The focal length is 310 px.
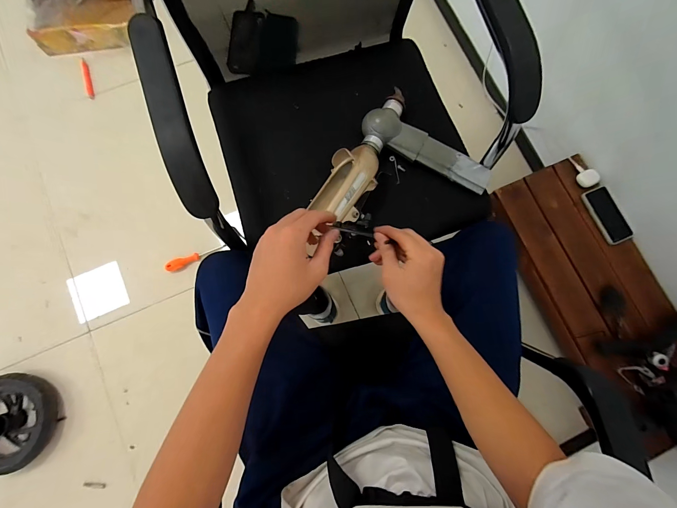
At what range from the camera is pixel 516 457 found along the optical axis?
12.32 inches

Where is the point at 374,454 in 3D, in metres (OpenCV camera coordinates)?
(0.047, 0.262, 0.398)

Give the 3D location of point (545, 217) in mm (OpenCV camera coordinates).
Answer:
(598, -106, 884)

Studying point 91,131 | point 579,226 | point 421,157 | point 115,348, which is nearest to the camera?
point 421,157

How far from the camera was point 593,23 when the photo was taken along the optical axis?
77.6 cm

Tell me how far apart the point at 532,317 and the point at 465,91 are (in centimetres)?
86.7

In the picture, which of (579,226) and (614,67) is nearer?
(614,67)

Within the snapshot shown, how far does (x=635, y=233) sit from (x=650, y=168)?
0.780 ft

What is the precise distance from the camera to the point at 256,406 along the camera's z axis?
0.44m

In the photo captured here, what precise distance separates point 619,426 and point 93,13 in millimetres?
1805

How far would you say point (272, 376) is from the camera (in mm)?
455

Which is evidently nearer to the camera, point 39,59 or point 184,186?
point 184,186

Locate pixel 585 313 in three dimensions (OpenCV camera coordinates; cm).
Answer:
(67.9, 16.4, 84.1)

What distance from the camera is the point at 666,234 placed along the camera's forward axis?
0.75 metres

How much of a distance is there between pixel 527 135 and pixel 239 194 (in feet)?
3.39

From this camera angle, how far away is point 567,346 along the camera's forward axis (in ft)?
2.84

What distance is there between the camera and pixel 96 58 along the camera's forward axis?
1.15 meters

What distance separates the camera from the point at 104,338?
977mm

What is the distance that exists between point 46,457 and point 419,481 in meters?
1.16

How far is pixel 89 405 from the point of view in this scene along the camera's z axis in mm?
945

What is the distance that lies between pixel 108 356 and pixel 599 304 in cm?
147.0

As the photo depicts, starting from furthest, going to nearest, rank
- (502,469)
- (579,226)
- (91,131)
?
(91,131), (579,226), (502,469)

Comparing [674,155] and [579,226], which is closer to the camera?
[674,155]
